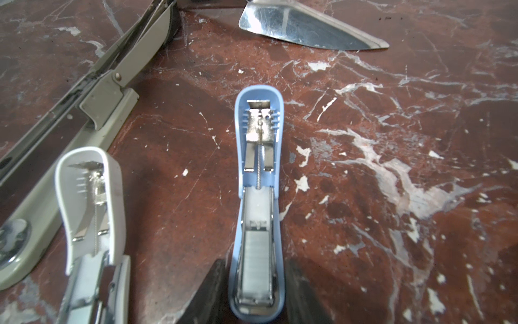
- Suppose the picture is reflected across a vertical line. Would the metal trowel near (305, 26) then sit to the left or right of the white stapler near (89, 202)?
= left
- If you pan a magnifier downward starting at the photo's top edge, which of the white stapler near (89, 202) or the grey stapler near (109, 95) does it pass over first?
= the grey stapler
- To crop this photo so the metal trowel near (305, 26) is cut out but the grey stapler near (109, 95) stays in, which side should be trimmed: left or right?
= right
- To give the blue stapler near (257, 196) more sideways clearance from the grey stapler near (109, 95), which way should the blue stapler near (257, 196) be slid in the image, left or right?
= right
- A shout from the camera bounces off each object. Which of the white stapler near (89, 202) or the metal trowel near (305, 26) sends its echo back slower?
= the metal trowel
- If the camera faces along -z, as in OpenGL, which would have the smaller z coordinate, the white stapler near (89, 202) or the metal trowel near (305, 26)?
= the metal trowel
